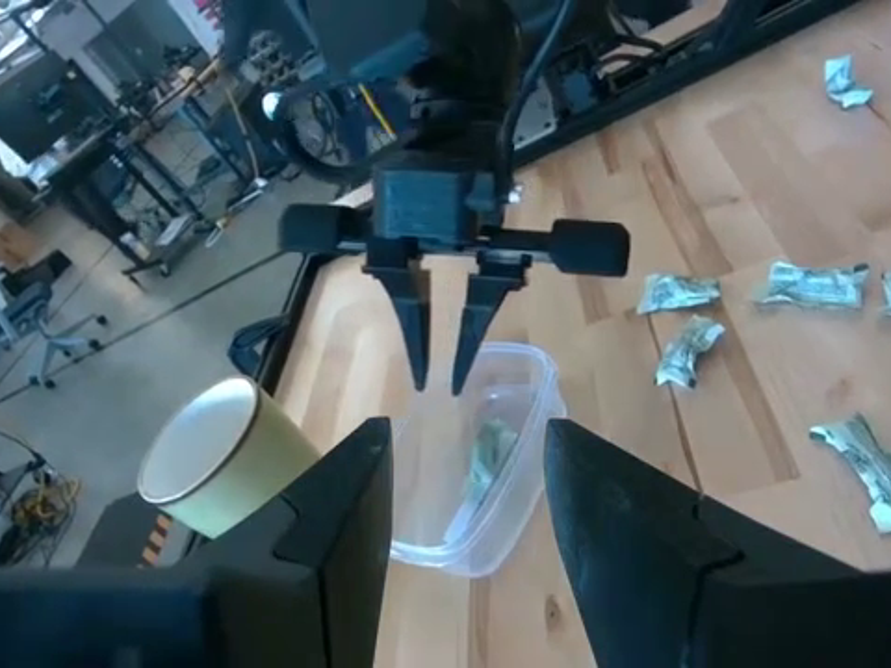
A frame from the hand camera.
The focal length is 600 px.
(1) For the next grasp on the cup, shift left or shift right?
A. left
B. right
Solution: A. left
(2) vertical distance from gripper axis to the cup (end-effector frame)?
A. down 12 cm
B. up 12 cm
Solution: A. down 12 cm
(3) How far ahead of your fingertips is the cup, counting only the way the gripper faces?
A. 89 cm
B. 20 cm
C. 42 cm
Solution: B. 20 cm
